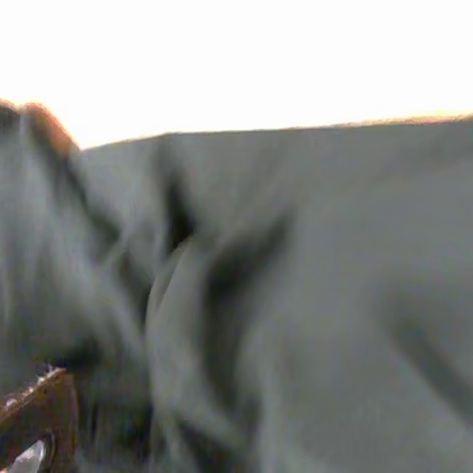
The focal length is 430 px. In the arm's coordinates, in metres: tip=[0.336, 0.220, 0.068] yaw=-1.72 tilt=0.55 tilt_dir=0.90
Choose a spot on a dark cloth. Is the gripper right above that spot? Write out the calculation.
Dark cloth: at (285, 287)
Where the gripper would land: (392, 297)
Error right in the picture ~ -0.044 m
Error up in the picture ~ -0.002 m
Picture right, in the arm's axes = (cos(yaw), sin(yaw)) = (cos(-1.72), sin(-1.72)) = (-0.149, -0.989)
Picture up, in the arm's axes = (-sin(yaw), cos(yaw)) = (0.989, -0.149)
Move = error right * picture right + error up * picture up = -0.044 * (-0.149, -0.989) + (-0.002) * (0.989, -0.149) = (0.005, 0.044) m
New position = tip + move = (0.336, 0.220) + (0.005, 0.044) = (0.341, 0.264) m
Length of the move = sqrt(0.005**2 + 0.044**2) = 0.044 m
Lined up (within 0.02 m)? 0.044 >= 0.02, so no
